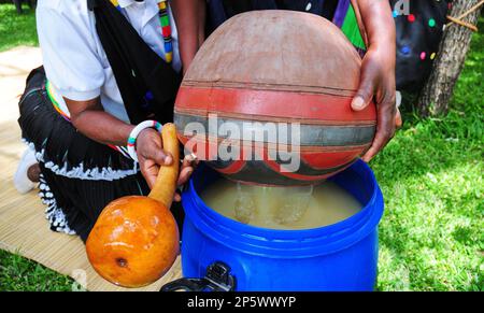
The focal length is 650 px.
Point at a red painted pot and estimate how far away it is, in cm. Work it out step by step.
Pixel: (275, 100)
Edge pixels: (179, 91), (374, 109)
Span in pixels = √((374 - 179)² + (109 - 91)²) = 196 px
True span ≈ 30.0 cm
Distance = focal length × true span / span in pixels = 650 × 30.0 / 196 = 99.5 cm
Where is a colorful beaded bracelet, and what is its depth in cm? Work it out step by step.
Pixel: (137, 133)
Edge pixels: (128, 153), (153, 121)
Span in pixels = √((153 - 128)² + (153 - 121)²) = 41 px
True span ≈ 7.6 cm
Distance = focal length × true span / span in pixels = 650 × 7.6 / 41 = 120.5 cm
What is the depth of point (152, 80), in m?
1.343
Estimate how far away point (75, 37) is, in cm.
123.9
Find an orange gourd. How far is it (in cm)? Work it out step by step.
Pixel: (138, 229)
Edge pixels: (114, 283), (174, 126)
Span in pixels = √((174 - 114)² + (283 - 126)²) = 168 px
True span ≈ 24.4 cm
Distance = focal length × true span / span in pixels = 650 × 24.4 / 168 = 94.4 cm
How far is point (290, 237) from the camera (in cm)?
98.8
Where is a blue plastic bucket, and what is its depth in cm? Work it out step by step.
Pixel: (287, 247)
Edge pixels: (182, 243), (378, 241)
Span in pixels = √((378 - 182)² + (243 - 241)²) = 196 px
True span ≈ 31.6 cm
Distance = focal length × true span / span in pixels = 650 × 31.6 / 196 = 104.8 cm
